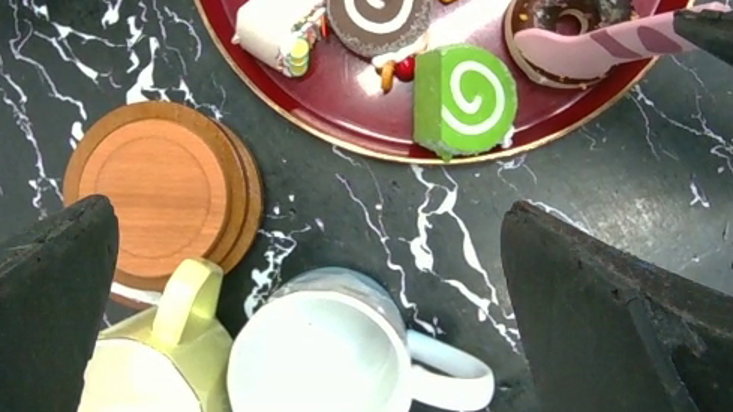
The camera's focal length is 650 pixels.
Q1. If this photo were printed on thin paper and viewed through the back against a light, would the white mug located at (326, 375) appear to the left or right of the pale yellow mug located at (153, 411)?
A1. left

Q2. If a push sent the pale yellow mug located at (153, 411) sliding away from the white mug located at (326, 375), which direction would it head from the camera's viewpoint, left or right?
A2. left

